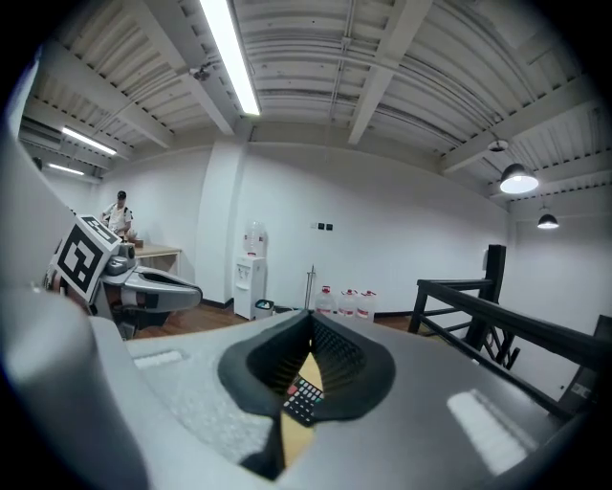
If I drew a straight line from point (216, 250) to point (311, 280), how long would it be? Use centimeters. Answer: ~137.3cm.
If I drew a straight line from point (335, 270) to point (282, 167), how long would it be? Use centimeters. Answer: ~168.4cm.
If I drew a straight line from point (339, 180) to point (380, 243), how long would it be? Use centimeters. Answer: ~110.2cm.
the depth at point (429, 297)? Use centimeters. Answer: ~201.7cm.
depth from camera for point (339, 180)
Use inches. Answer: ~78.0in.
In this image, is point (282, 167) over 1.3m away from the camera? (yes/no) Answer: Yes.
